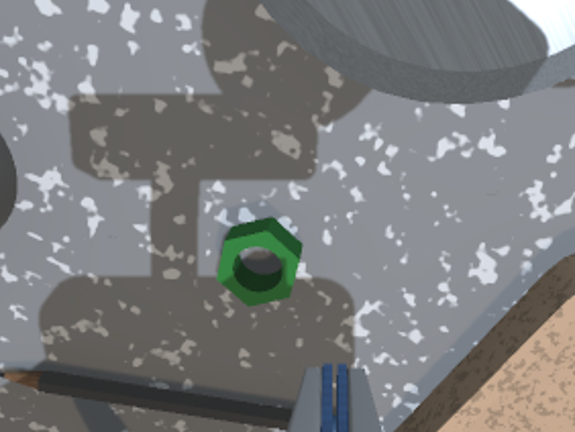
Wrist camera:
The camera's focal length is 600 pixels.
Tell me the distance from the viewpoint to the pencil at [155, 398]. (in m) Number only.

0.235

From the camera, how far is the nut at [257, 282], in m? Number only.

0.214

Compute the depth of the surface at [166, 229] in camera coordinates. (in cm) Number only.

21.8

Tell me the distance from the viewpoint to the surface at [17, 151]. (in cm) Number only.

21.3

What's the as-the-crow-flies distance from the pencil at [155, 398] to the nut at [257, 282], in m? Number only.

0.065

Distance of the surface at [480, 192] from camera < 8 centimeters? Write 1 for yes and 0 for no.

0

